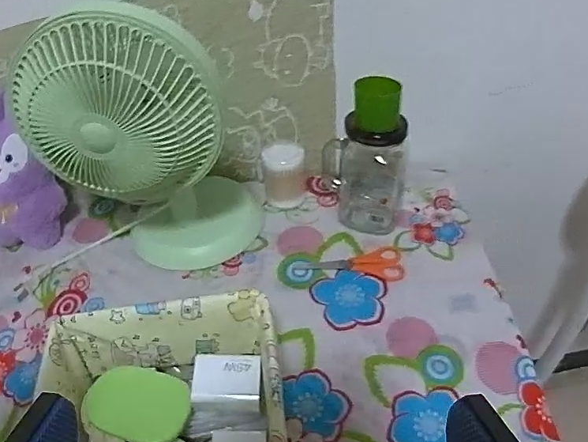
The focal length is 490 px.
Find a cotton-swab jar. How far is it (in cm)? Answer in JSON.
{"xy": [281, 173], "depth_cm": 60.3}
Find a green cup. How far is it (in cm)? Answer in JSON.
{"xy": [378, 103], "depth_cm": 47.5}
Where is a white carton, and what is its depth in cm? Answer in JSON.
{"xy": [226, 378], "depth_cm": 39.1}
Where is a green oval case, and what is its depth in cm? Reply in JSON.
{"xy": [135, 405], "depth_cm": 38.7}
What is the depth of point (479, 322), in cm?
48.1
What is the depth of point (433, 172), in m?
0.676
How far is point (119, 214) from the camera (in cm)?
67.3
